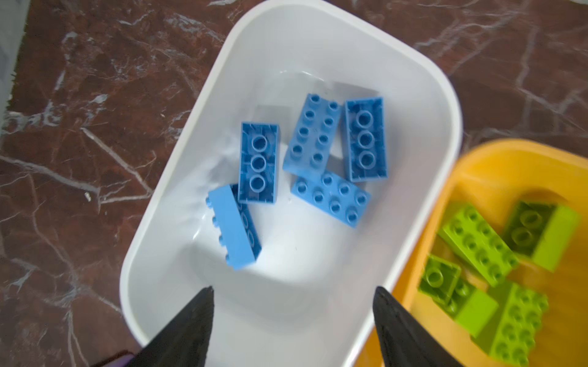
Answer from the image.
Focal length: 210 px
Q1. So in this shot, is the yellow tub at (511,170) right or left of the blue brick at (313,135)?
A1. right

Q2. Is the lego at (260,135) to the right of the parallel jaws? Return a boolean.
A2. False

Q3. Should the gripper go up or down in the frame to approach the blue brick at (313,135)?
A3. up

